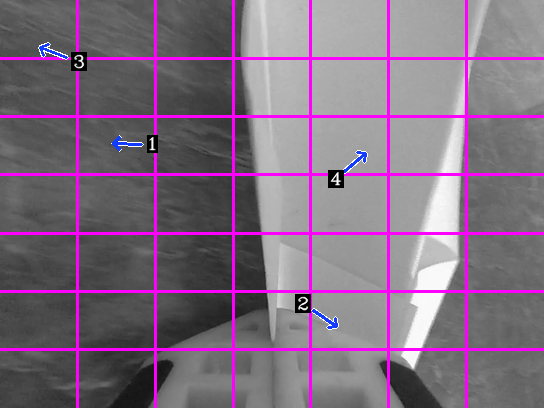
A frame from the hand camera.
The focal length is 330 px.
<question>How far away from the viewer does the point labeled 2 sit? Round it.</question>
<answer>10cm, roughly.</answer>
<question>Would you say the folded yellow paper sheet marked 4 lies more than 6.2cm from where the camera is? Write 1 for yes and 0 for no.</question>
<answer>1</answer>
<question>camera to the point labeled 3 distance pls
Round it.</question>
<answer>Depth: 8cm.</answer>
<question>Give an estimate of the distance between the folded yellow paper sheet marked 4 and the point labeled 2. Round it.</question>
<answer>About 6cm.</answer>
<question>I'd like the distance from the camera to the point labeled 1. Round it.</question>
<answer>Approximately 8cm.</answer>
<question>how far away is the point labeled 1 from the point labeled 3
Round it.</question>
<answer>Looks like 3cm.</answer>
